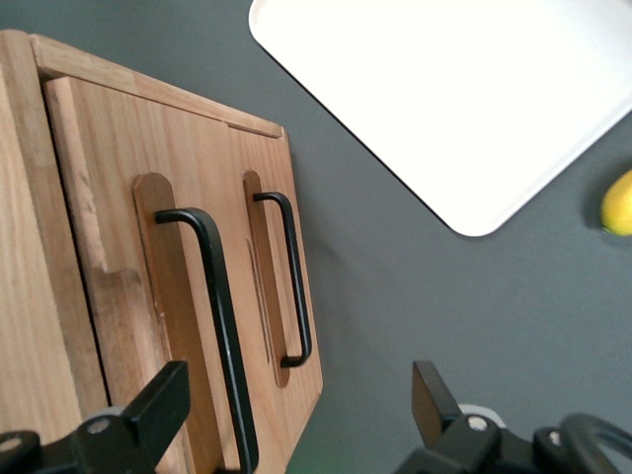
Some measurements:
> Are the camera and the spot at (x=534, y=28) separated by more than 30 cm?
yes
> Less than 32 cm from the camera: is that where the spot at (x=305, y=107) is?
no
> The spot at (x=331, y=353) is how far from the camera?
~49.6 cm
